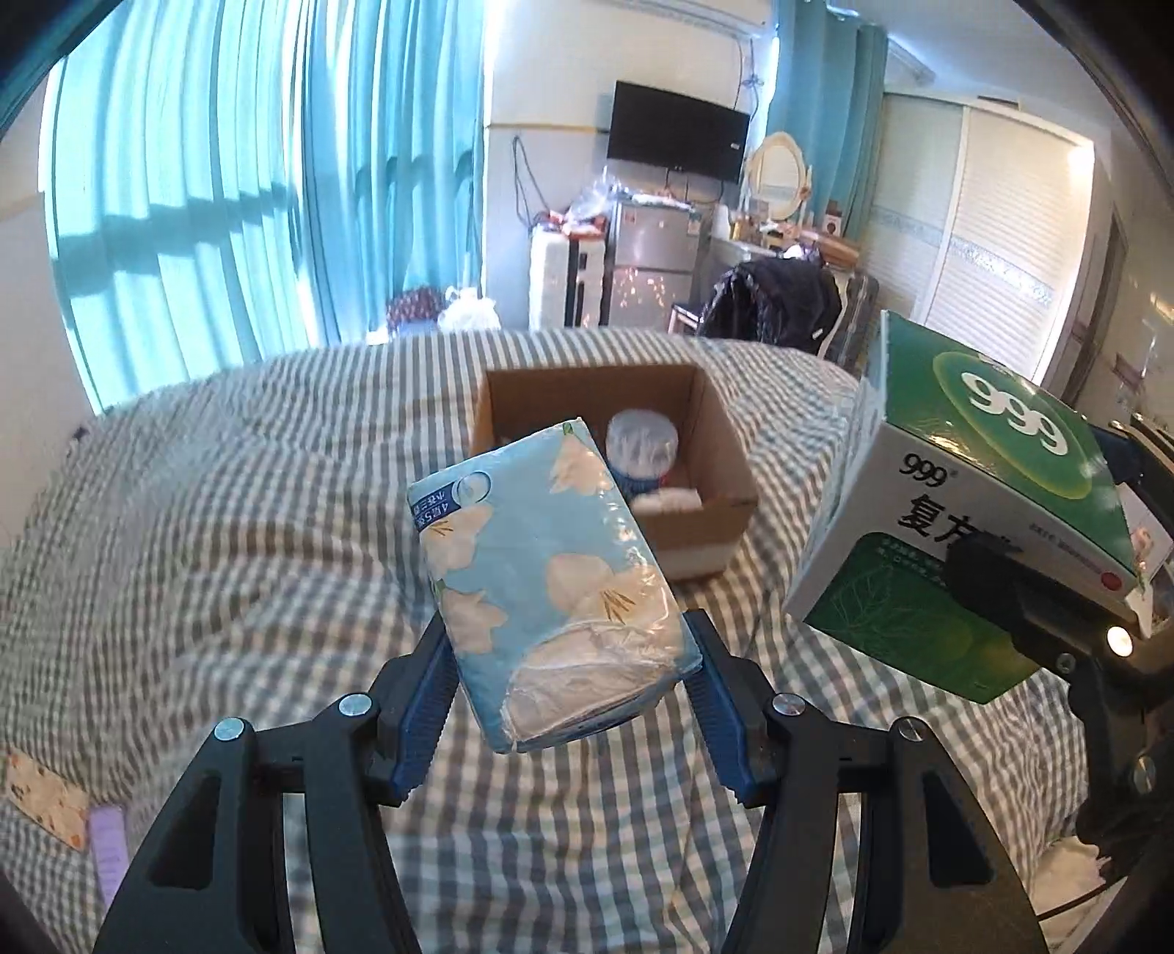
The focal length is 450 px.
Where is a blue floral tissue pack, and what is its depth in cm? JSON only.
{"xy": [569, 634], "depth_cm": 9.3}
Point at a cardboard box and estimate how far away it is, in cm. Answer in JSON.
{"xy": [519, 402], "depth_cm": 44.6}
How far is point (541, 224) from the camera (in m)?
1.803
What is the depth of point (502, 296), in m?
2.119
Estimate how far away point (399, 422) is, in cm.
51.4
